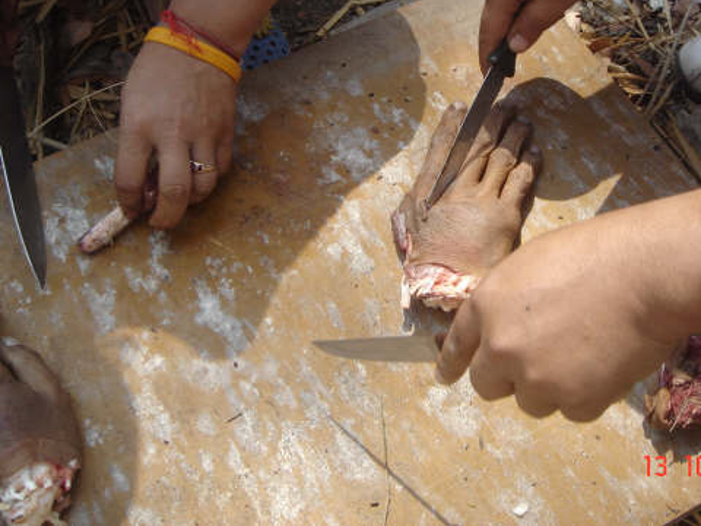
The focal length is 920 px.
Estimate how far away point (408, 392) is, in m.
0.626
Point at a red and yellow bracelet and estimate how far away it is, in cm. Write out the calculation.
Location: (196, 50)
Edges: (149, 29), (241, 70)
Apparent span = sqrt((241 - 149)^2 + (70 - 29)^2) = 101 px
True span: about 7.2 cm
Depth = focal length * true span / apparent span = 920 * 7.2 / 101 = 65.6 cm
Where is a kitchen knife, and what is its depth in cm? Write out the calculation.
Location: (475, 117)
Edges: (428, 206), (507, 43)
Apparent span = sqrt((507 - 428)^2 + (206 - 43)^2) = 181 px
True span: about 13.3 cm
Depth = focal length * true span / apparent span = 920 * 13.3 / 181 = 67.6 cm
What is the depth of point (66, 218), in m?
0.667
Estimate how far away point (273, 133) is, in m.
0.708
